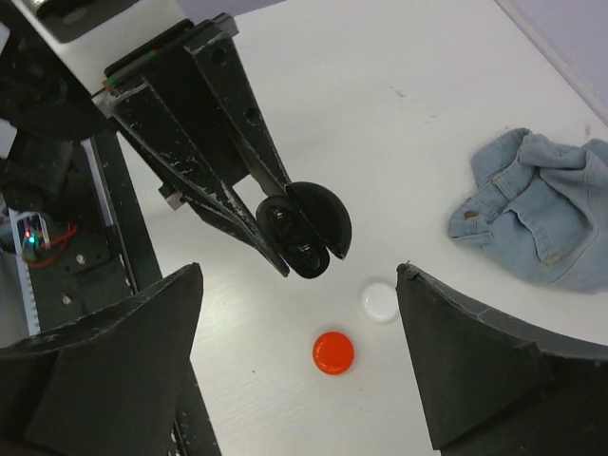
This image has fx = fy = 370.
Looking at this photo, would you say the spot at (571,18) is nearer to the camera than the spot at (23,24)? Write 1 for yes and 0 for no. 0
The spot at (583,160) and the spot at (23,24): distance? 55.6 cm
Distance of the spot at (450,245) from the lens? 49.8 cm
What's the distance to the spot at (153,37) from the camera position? 17.3 cm
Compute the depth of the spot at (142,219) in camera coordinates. 50.7 cm
